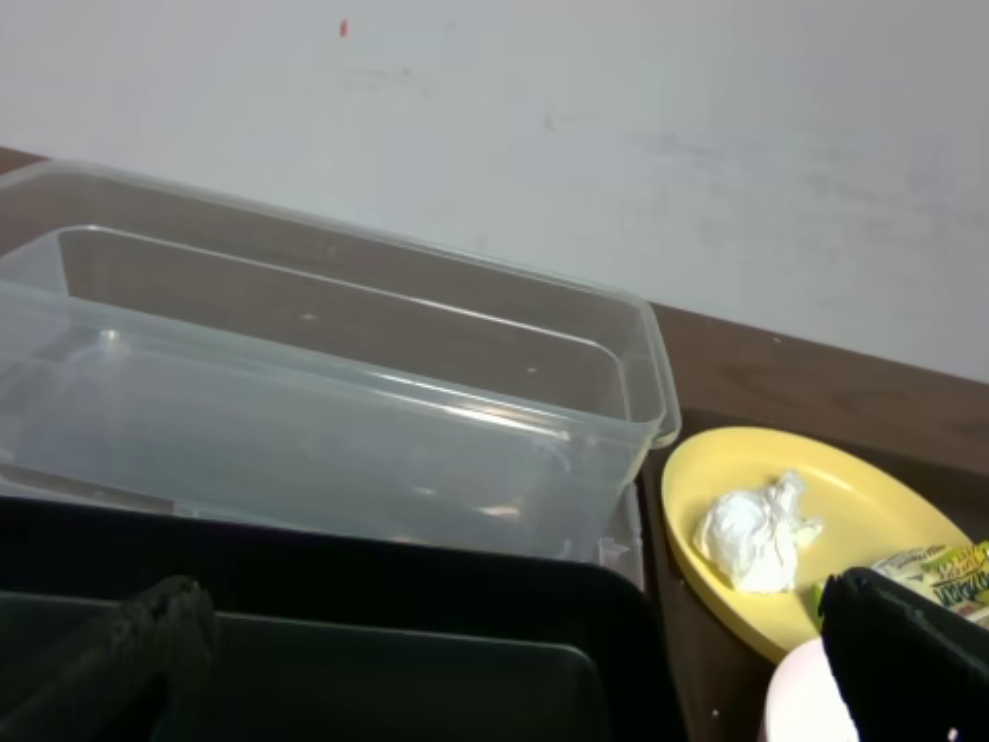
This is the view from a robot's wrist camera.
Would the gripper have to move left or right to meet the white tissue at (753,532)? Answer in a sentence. To bring the tool in line with the white tissue at (753,532), nudge it right.
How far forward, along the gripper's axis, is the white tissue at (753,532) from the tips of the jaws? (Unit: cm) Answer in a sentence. Along the tool axis, the white tissue at (753,532) sits beyond the tool tip by 18.8 cm.
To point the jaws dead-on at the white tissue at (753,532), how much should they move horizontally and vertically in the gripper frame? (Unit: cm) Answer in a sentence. In the tool frame, pointing the fingers straight at the white tissue at (753,532) calls for a shift of 11.7 cm to the right and 14.2 cm down.
